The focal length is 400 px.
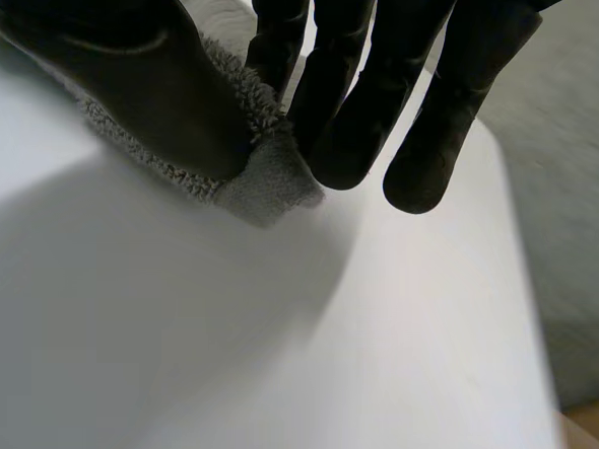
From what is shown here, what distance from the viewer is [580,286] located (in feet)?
2.328

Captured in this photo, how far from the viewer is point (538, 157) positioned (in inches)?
24.35

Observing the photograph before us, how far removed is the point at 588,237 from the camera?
65.9 centimetres

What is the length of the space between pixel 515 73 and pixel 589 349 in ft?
1.809

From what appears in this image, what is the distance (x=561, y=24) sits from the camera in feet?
1.713

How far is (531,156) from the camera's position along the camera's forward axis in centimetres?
62.1

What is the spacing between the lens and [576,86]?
55.4cm

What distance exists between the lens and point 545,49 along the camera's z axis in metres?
0.542

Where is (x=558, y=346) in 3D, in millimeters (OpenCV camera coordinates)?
(503, 236, 790)

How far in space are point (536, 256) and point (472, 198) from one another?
17.28 inches

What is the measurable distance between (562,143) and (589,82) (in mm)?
89

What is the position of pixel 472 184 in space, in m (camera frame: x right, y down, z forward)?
(0.162, -0.037, 0.377)

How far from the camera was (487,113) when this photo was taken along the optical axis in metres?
0.607

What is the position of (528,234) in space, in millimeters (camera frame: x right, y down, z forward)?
(389, 17, 689)

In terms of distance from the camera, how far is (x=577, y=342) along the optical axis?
77.1 centimetres
